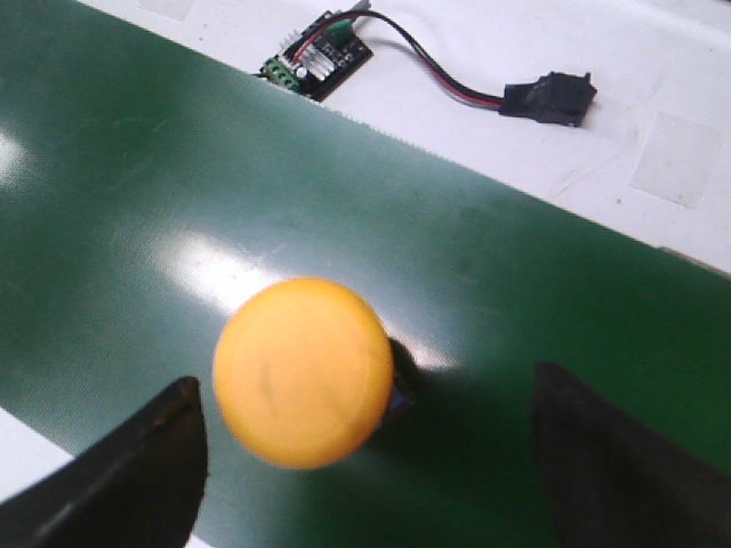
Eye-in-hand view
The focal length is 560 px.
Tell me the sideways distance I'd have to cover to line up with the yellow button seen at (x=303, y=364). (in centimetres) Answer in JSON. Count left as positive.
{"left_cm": 1.5}

